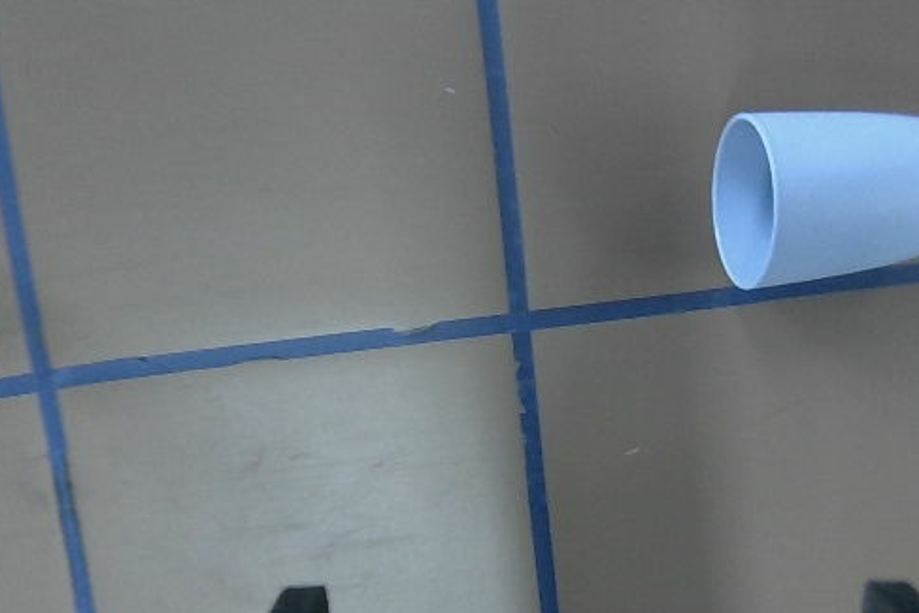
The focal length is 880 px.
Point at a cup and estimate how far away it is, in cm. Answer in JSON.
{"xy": [823, 195], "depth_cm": 36.9}
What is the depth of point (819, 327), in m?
0.45
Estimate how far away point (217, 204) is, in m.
0.43
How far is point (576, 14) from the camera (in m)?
0.42
